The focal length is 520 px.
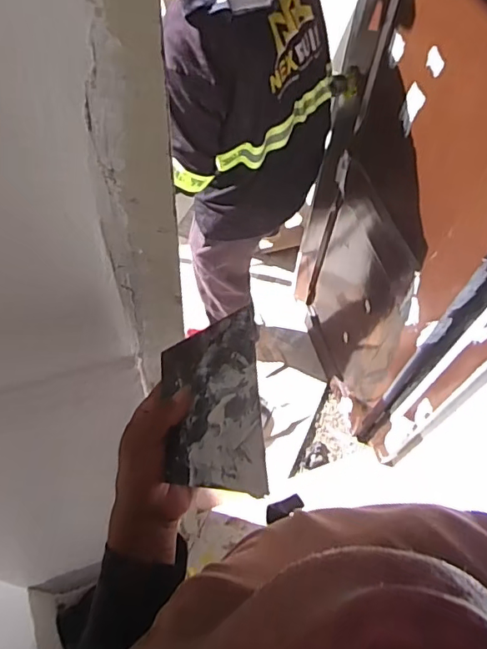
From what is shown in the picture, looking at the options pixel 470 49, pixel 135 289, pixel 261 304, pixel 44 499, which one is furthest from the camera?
pixel 261 304

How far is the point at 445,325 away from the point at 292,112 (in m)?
0.566

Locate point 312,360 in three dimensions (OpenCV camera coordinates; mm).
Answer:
(274, 144, 2062)

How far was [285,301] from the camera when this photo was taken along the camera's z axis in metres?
2.223

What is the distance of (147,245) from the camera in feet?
1.205

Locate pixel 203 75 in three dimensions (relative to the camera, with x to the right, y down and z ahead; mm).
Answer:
(-65, -403, 838)

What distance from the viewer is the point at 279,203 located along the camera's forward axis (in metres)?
1.291

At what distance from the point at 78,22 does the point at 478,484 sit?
1641mm

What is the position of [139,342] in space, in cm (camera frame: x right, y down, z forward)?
(-9.6, 1.7, 47.9)

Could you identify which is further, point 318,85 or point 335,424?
point 335,424

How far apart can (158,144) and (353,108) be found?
47.41 inches

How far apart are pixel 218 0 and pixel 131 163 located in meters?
0.632

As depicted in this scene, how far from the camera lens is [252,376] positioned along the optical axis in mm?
415

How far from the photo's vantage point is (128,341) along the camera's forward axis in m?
0.469

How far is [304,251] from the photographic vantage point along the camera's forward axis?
6.369 feet

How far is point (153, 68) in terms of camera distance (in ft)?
0.835

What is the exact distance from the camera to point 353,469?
1.855 metres

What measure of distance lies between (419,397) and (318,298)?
831mm

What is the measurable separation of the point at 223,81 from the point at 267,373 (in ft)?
4.170

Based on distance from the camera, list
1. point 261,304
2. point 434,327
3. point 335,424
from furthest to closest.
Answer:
1. point 261,304
2. point 335,424
3. point 434,327

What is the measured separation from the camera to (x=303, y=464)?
1868 mm

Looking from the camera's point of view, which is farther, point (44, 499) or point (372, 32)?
point (372, 32)

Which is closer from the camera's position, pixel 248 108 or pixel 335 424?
pixel 248 108
